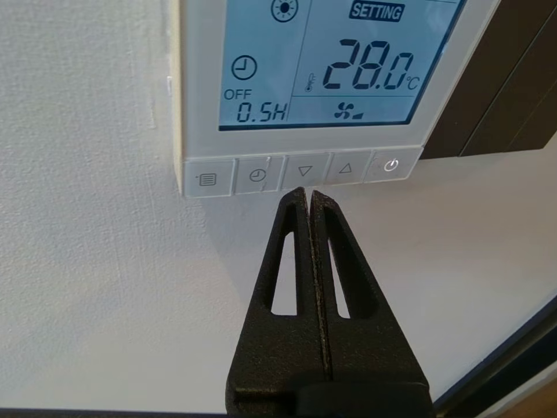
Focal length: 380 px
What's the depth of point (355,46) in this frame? 10.2 cm, roughly.
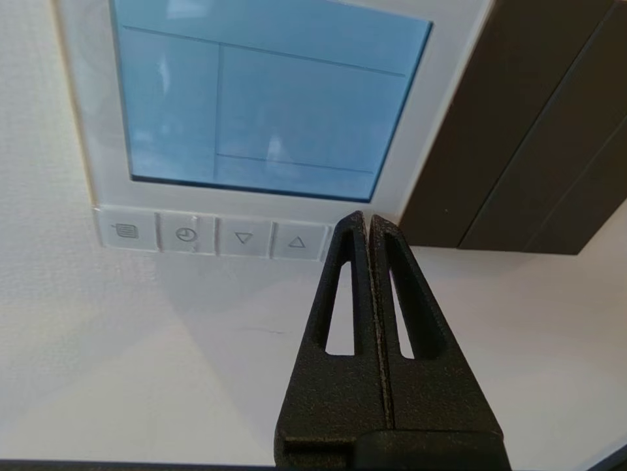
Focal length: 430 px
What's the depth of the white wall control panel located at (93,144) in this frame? 10.0 cm, roughly.
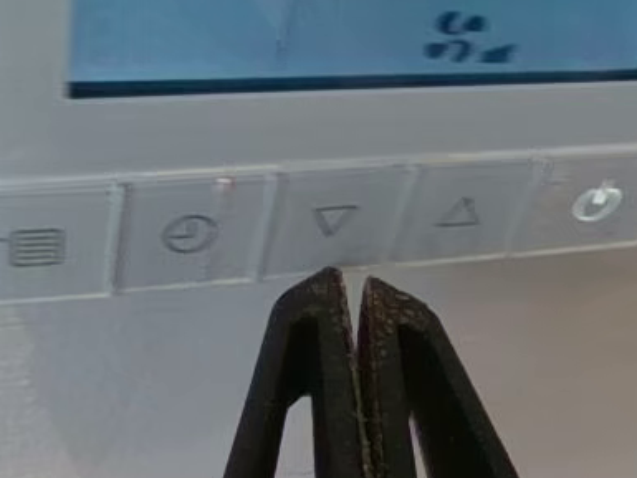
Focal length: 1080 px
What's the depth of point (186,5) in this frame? 9.7 cm, roughly.
